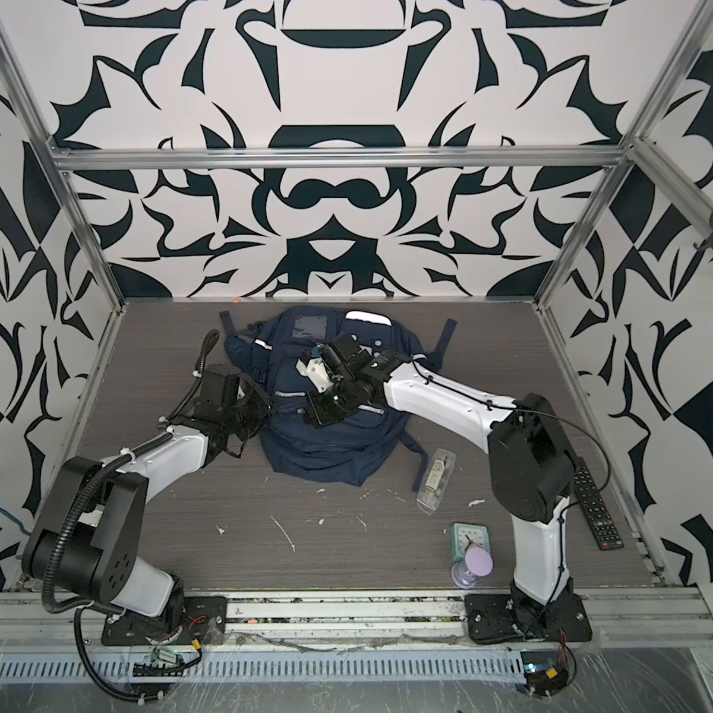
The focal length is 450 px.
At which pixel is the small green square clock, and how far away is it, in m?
(465, 536), 0.827 m
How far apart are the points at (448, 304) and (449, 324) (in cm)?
9.3
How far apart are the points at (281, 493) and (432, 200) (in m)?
0.745
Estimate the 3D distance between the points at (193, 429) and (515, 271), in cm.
98.2
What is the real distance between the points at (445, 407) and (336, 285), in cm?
72.2
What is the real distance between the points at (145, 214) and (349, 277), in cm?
54.0
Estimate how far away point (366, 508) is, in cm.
88.4
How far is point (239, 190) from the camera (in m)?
1.035
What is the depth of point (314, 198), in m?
1.058
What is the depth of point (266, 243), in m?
1.158
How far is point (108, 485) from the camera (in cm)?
49.2
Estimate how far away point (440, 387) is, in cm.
61.0
